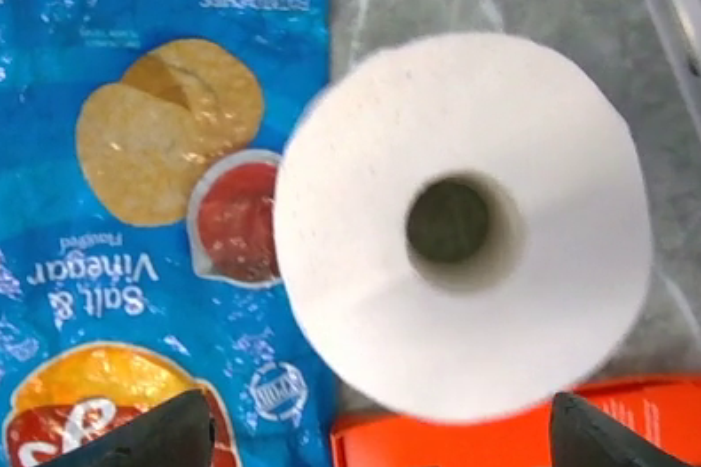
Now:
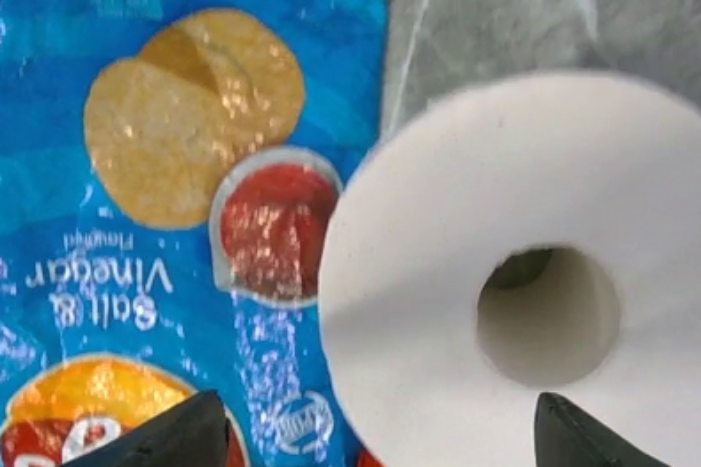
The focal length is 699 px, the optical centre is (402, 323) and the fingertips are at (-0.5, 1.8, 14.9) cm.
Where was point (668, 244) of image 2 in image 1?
[553, 164]
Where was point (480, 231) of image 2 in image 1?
[399, 165]
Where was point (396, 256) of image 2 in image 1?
[336, 192]
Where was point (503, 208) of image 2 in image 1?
[416, 144]
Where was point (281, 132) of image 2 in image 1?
[245, 137]
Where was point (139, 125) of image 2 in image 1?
[123, 139]
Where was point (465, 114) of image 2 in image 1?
[380, 70]
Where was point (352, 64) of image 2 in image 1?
[302, 77]
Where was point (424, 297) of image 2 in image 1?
[362, 225]
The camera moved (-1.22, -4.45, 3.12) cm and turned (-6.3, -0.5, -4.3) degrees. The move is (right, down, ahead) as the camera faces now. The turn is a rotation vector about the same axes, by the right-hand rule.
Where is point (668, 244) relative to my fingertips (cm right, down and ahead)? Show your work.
Same point in image 1: (553, 164)
Lens distortion: small
With the camera's turn undone = (553, 164) rotated by (6.3, 0.5, 4.3) degrees = (579, 93)
Parallax in y = 93 − 244 = -151 px
Pixels from centre = 93 − 323 = -230 px
Depth = (focal length × move down − pixels from centre × move ahead) ÷ parallax = (699 × (-4.45) − (-230) × 3.12) ÷ (-151) = (-3110.55 − (-717.6)) ÷ (-151) = -2392.95 ÷ (-151) = 15.8 cm
Right of the camera = (x − centre x) × depth ÷ focal length = (668 − 402) × 15.8 ÷ 699 = 6.0 cm
Down from the camera = (y − centre y) × depth ÷ focal length = (244 − 323) × 15.8 ÷ 699 = -1.8 cm
Offset = (right, down, depth) − fingertips = (6.0, -1.8, 15.8) − (-0.5, 1.8, 14.9) = (6.5, -3.6, 0.9) cm
Between the fingers? no
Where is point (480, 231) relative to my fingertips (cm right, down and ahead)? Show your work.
Same point in image 1: (399, 165)
Lens distortion: small
With the camera's turn undone = (399, 165) rotated by (6.3, 0.5, 4.3) degrees = (420, 82)
Parallax in y = 82 − 231 = -149 px
Pixels from centre = 82 − 323 = -241 px
Depth = (focal length × move down − pixels from centre × move ahead) ÷ parallax = (699 × (-4.45) − (-241) × 3.12) ÷ (-149) = (-3110.55 − (-751.92)) ÷ (-149) = -2358.63 ÷ (-149) = 15.8 cm
Right of the camera = (x − centre x) × depth ÷ focal length = (480 − 402) × 15.8 ÷ 699 = 1.8 cm
Down from the camera = (y − centre y) × depth ÷ focal length = (231 − 323) × 15.8 ÷ 699 = -2.1 cm
Offset = (right, down, depth) − fingertips = (1.8, -2.1, 15.8) − (-0.5, 1.8, 14.9) = (2.3, -3.9, 0.9) cm
Between the fingers? no
